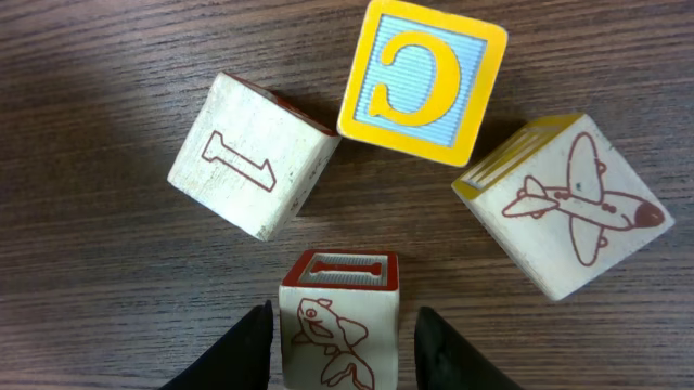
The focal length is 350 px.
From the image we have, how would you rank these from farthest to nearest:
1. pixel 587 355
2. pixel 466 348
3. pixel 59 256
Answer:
pixel 59 256 → pixel 587 355 → pixel 466 348

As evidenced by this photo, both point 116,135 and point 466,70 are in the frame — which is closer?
point 466,70

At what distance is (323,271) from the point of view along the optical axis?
0.310ft

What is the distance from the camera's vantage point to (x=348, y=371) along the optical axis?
0.087m

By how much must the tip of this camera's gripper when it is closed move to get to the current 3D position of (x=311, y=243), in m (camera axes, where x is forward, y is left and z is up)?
(0.019, 0.010, 0.019)

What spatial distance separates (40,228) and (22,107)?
0.043 m

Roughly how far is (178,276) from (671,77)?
0.527 feet

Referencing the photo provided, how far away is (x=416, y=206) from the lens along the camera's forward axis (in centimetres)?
10.8

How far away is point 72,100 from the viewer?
0.118 m

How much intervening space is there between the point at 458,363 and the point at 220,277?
85 millimetres

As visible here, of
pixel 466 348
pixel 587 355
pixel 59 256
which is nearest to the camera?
pixel 466 348

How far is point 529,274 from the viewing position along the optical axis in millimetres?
78

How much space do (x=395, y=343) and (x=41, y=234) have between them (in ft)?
0.435

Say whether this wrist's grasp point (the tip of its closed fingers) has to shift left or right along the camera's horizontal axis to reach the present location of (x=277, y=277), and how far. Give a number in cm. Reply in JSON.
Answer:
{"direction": "left", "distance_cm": 2.2}

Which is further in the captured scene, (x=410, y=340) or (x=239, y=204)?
(x=410, y=340)

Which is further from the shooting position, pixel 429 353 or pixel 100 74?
pixel 100 74

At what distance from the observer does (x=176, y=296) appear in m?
0.125

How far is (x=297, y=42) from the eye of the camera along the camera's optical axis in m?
0.105

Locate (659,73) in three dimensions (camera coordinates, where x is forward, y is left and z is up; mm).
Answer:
(93, -85, 33)

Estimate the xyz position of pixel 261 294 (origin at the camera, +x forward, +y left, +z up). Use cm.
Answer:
(12.0, 2.8, -3.4)

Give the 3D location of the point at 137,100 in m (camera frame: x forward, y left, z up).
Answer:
(0.115, 0.068, 0.031)

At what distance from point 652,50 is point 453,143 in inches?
2.66

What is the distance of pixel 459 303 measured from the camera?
0.111 metres

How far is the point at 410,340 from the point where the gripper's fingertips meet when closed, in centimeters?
3.3

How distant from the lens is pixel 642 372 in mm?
107

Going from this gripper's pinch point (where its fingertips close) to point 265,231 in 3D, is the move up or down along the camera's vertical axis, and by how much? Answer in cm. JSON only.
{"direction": "up", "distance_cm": 2.6}
